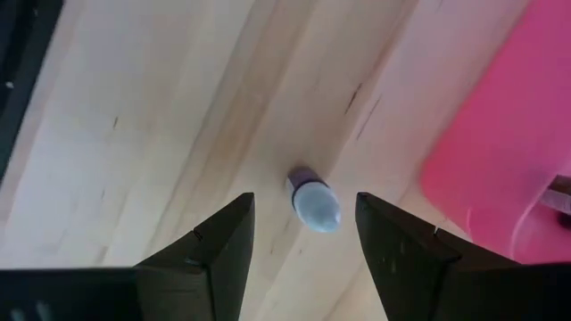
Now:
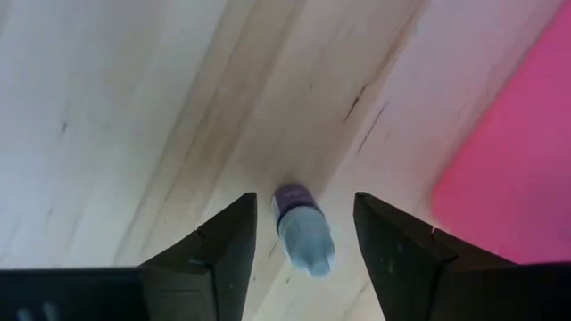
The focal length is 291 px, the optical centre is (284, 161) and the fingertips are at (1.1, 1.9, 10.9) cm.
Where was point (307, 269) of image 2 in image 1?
[320, 228]
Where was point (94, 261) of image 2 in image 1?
[132, 245]
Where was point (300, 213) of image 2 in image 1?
[310, 187]
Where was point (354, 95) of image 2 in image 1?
[352, 92]
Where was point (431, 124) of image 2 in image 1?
[418, 113]
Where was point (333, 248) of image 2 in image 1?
[339, 210]
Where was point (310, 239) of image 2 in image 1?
[321, 204]
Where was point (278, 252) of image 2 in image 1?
[293, 223]
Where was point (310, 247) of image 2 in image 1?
[321, 210]
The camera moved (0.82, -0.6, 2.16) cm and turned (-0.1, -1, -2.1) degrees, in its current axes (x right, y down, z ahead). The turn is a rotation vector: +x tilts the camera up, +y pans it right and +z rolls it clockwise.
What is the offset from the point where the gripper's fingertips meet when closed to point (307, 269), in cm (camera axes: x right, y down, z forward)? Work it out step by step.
Match in image 1: (320, 228)
Lens distortion: small
Without the rotation = (320, 228) rotated by (0.1, 1, 2.1) degrees = (323, 229)
Shift in y = 229 − 269 = -40 px
Pixels from centre = 229 − 161 = 68 px
Depth = (focal length × move down − pixels from centre × move ahead) ÷ shift = (291 × (-0.6) − 68 × 2.16) ÷ (-40) = (-174.6 − 146.88) ÷ (-40) = -321.48 ÷ (-40) = 8.0 cm
Right of the camera = (x − centre x) × depth ÷ focal length = (307 − 284) × 8.0 ÷ 291 = 0.6 cm
Down from the camera = (y − centre y) × depth ÷ focal length = (269 − 161) × 8.0 ÷ 291 = 3.0 cm
Offset = (right, down, depth) − fingertips = (0.6, 3.0, 8.0) − (1.1, 1.9, 10.9) = (-0.5, 1.1, -2.9) cm
Is that point where the fingertips would close? maybe
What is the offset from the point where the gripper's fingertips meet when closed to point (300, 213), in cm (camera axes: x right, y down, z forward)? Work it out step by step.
Match in image 1: (310, 187)
Lens distortion: small
Without the rotation = (310, 187) rotated by (0.1, 1, 2.1) degrees = (314, 188)
Shift in y = 188 − 213 = -25 px
Pixels from centre = 188 − 161 = 27 px
Depth = (focal length × move down − pixels from centre × move ahead) ÷ shift = (291 × (-0.6) − 27 × 2.16) ÷ (-25) = (-174.6 − 58.32) ÷ (-25) = -232.92 ÷ (-25) = 9.3 cm
Right of the camera = (x − centre x) × depth ÷ focal length = (300 − 284) × 9.3 ÷ 291 = 0.5 cm
Down from the camera = (y − centre y) × depth ÷ focal length = (213 − 161) × 9.3 ÷ 291 = 1.7 cm
Offset = (right, down, depth) − fingertips = (0.5, 1.7, 9.3) − (1.1, 1.9, 10.9) = (-0.6, -0.2, -1.6) cm
Is that point where the fingertips would close? yes
